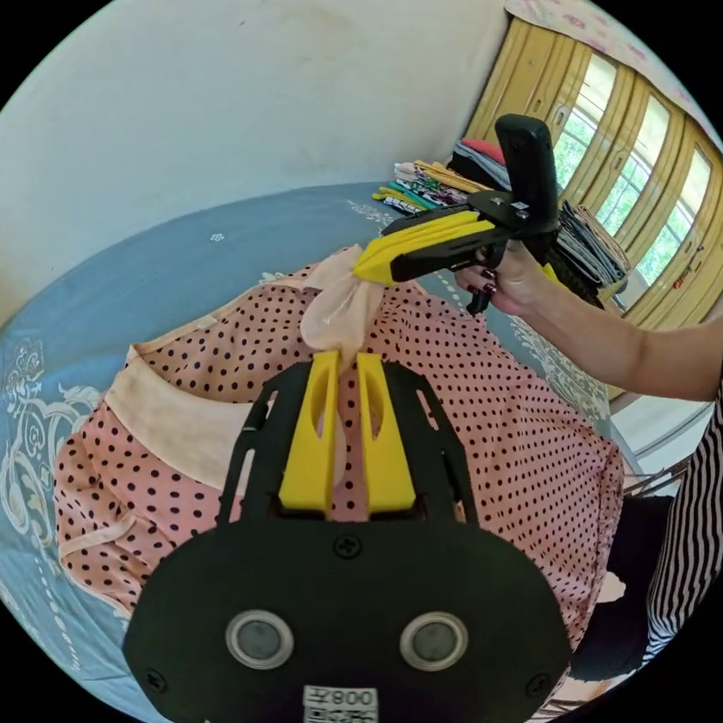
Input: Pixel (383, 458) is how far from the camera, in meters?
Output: 0.073m
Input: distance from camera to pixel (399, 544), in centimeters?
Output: 4.7cm
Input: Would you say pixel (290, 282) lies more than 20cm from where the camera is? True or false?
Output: true
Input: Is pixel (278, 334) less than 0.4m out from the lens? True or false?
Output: true
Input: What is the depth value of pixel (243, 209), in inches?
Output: 16.1in
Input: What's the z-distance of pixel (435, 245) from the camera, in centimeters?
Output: 13.9cm
